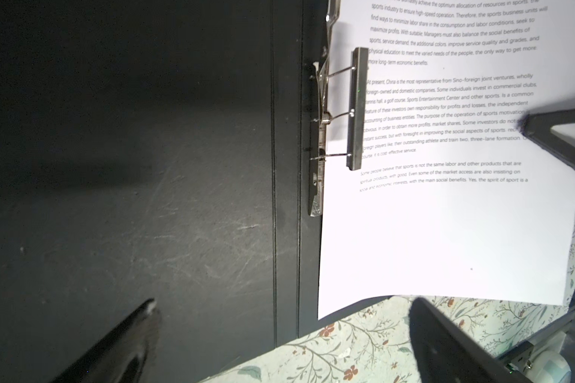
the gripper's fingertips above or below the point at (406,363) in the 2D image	above
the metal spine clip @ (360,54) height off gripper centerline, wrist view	up: 7.7 cm
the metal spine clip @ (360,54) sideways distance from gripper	right: 4.6 cm
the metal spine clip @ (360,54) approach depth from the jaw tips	9.8 cm
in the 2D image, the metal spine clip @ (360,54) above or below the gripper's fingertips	above
